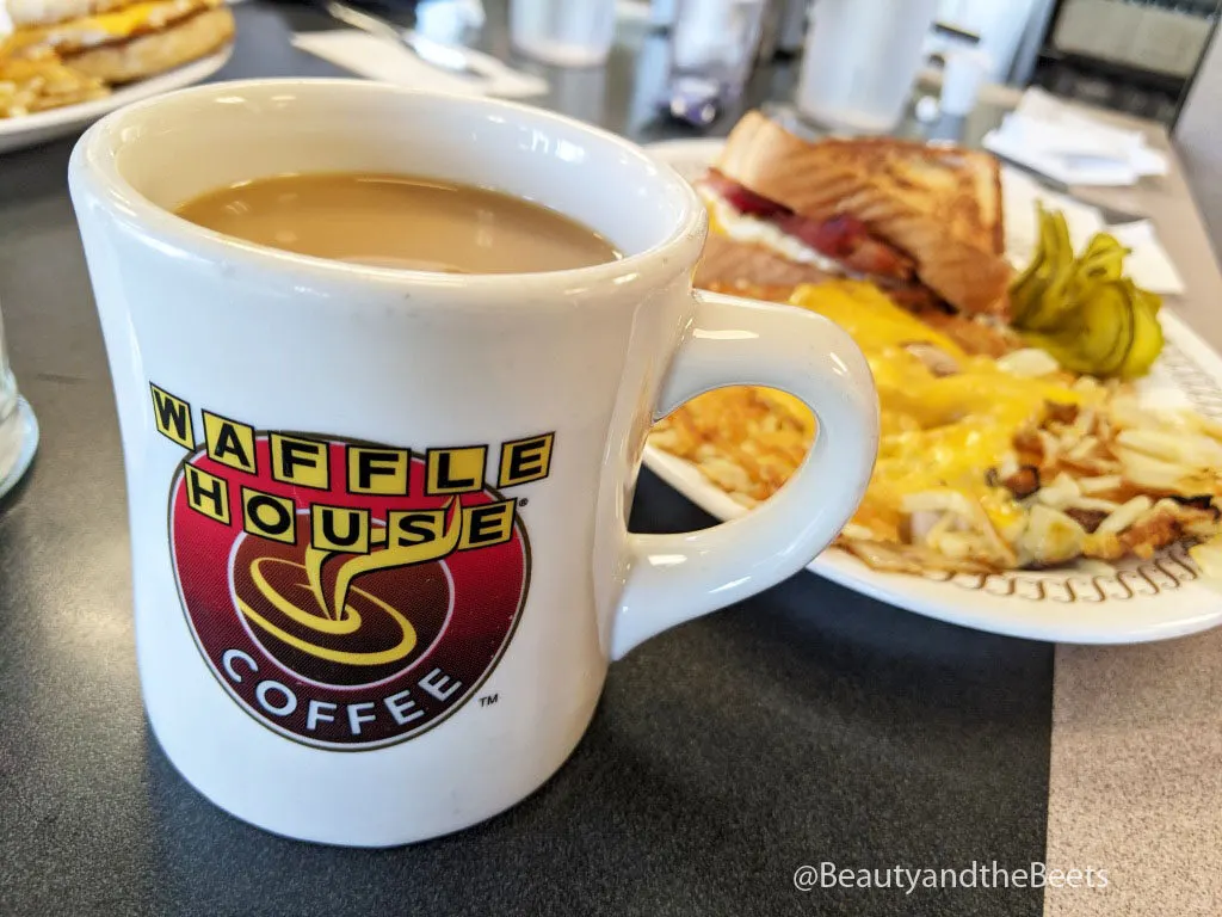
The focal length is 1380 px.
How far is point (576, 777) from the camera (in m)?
0.243
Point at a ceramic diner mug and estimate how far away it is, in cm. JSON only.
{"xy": [418, 454], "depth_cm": 20.4}
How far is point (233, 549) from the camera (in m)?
0.210
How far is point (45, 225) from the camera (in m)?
0.356
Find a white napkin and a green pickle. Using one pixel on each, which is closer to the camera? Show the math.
White napkin: pixel (411, 66), depth ≈ 51.6 cm
Green pickle: pixel (1085, 305), depth ≈ 38.1 cm
Compare the depths: 38.1 < 51.6
Closer: green pickle
